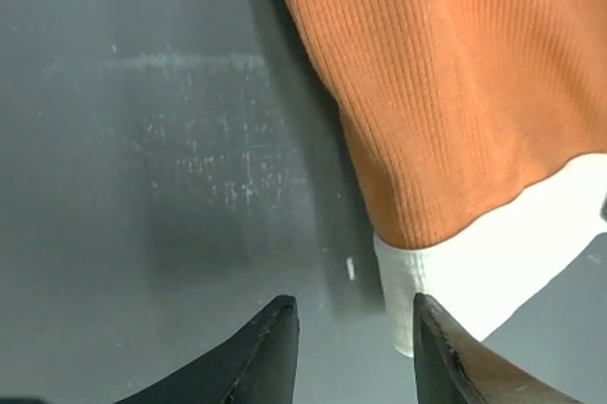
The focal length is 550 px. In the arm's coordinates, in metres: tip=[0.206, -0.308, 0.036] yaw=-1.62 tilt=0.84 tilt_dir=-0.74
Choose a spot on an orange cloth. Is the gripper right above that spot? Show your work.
Orange cloth: at (478, 31)
Spot straight below the gripper: (307, 283)
Error right in the picture ≈ 0.050 m
Error up in the picture ≈ 0.074 m
Picture right, in the arm's axes = (cos(yaw), sin(yaw)) = (cos(-1.62), sin(-1.62)) = (-0.049, -0.999)
Picture up, in the arm's axes = (-sin(yaw), cos(yaw)) = (0.999, -0.049)
Move = error right · picture right + error up · picture up = 0.050 · (-0.049, -0.999) + 0.074 · (0.999, -0.049) = (0.071, -0.054) m
Goal = tip + move = (0.206, -0.308) + (0.071, -0.054) = (0.277, -0.362) m
Distance to move = √(0.071² + (-0.054)²) = 0.089 m
Lined up (within 0.02 m)? 0.089 ≥ 0.02, so no
